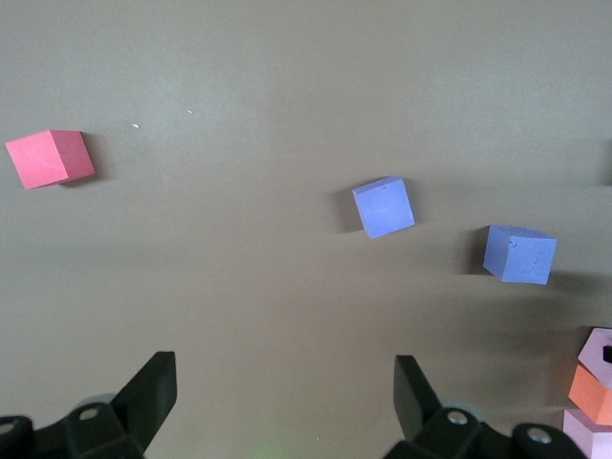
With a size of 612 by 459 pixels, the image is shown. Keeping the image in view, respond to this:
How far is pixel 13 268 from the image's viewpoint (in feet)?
1.798

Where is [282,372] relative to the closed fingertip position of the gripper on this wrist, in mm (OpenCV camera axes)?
(-31, 157, 420)

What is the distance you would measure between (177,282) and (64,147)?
23.1 centimetres

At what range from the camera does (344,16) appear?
464 millimetres

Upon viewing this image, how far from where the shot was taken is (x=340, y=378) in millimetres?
586

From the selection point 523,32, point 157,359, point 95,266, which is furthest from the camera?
point 95,266

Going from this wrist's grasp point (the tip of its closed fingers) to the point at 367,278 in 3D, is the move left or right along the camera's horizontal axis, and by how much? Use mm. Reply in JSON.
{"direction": "right", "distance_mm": 97}

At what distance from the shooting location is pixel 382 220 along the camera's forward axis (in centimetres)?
46.5

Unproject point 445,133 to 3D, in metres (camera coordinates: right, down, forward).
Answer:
(0.183, -0.135, 0.496)

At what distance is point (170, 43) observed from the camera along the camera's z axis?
47.3cm

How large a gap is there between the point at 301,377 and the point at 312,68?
1.493ft

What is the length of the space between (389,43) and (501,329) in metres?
0.444

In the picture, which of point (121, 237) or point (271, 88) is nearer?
point (271, 88)

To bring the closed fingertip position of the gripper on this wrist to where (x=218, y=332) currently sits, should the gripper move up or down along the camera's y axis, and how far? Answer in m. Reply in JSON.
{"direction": "down", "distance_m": 0.090}

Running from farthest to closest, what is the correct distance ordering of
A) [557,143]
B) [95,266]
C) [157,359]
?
[95,266], [557,143], [157,359]

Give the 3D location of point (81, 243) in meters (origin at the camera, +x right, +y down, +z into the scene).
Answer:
(-0.332, 0.014, 0.538)

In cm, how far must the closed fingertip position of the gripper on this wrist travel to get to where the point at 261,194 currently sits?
37.7

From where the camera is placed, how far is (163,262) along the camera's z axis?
1.784ft

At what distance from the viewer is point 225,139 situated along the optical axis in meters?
0.501

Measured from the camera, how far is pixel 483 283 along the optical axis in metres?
0.546

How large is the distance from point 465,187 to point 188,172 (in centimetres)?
38.4

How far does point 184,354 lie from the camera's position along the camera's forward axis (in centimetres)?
57.9

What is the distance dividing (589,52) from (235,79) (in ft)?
1.494

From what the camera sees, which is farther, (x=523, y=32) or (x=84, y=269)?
(x=84, y=269)

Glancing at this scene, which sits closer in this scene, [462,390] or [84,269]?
[84,269]

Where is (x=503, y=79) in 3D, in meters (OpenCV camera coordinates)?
(0.254, -0.201, 0.479)

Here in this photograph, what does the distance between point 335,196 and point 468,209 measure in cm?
18.8
